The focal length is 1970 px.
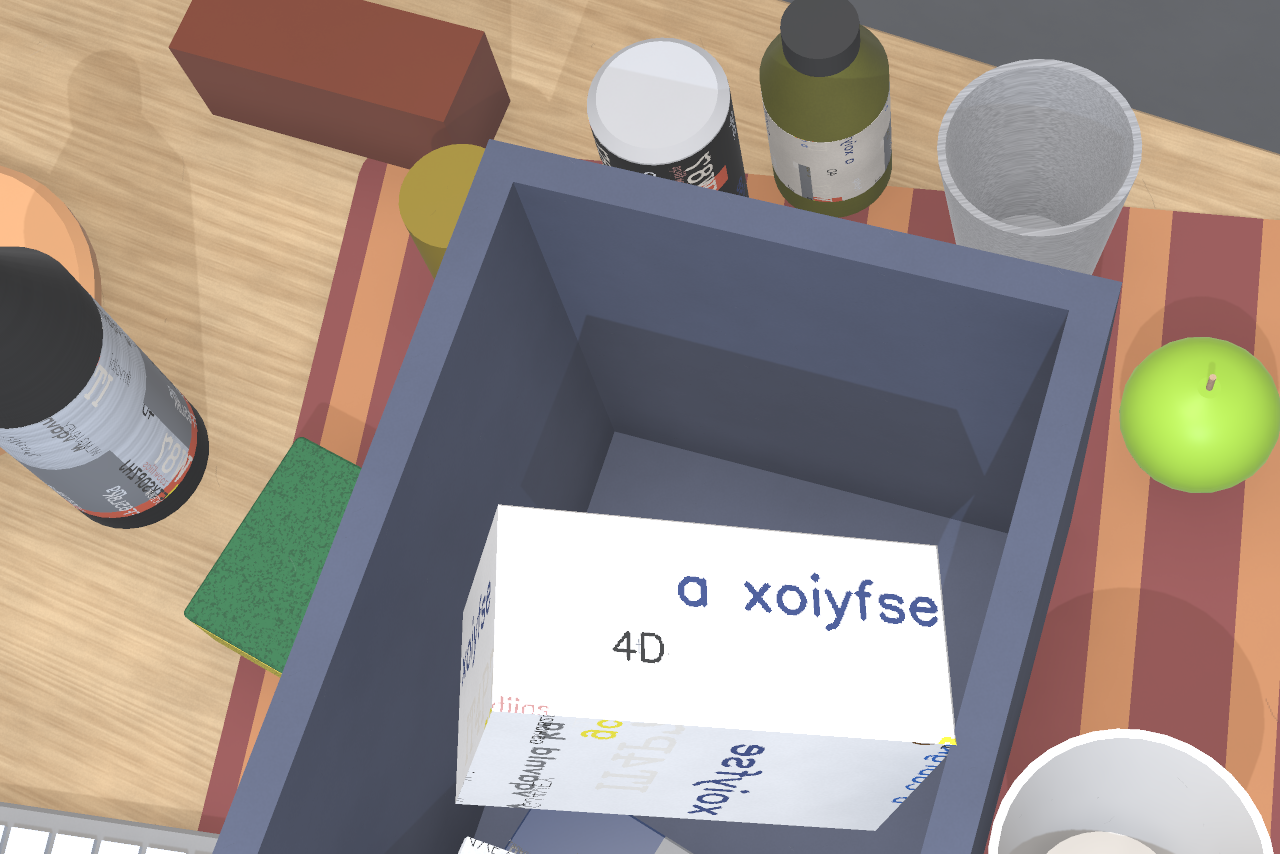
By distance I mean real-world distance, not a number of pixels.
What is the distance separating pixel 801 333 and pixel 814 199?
7.28 inches

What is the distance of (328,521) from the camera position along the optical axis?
78.1cm

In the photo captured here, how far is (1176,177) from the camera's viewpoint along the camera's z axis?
32.60 inches

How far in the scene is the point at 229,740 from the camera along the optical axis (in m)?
0.792

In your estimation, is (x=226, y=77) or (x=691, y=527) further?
(x=226, y=77)

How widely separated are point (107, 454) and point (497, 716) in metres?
0.313

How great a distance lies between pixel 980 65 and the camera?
86.0cm

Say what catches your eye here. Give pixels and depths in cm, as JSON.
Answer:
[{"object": "block", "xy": [344, 74], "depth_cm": 83.2}, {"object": "box", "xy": [700, 671], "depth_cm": 52.7}]

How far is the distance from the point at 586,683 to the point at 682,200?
16.4 cm

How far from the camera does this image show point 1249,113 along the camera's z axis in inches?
52.49

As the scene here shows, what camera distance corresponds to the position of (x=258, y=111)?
0.879 metres

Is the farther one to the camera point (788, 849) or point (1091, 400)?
point (788, 849)

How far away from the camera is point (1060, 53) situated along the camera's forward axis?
1366 mm

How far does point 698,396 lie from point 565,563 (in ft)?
0.717

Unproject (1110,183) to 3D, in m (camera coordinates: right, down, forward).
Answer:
(0.181, -0.094, 0.759)

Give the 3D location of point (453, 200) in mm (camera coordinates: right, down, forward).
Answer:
(-73, -88, 769)

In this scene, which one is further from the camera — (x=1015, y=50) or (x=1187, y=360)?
(x=1015, y=50)

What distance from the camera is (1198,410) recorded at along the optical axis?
73.1 cm
